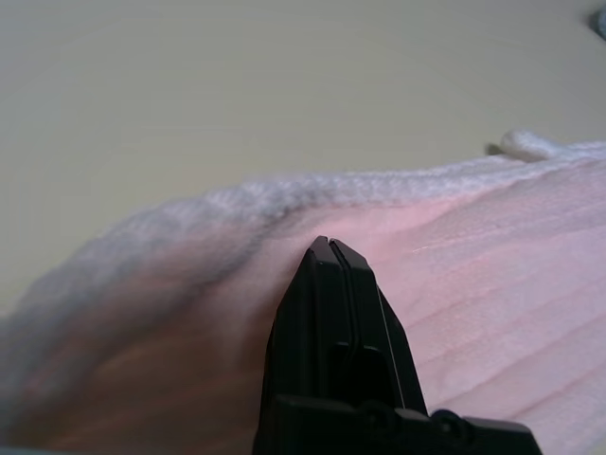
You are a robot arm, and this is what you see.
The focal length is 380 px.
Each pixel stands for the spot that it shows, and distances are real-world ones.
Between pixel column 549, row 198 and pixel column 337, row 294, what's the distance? approx. 17.7cm
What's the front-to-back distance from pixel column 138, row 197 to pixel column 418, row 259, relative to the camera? approx. 5.1cm
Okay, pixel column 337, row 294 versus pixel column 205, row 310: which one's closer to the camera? pixel column 337, row 294
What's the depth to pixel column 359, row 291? approx. 13.0cm
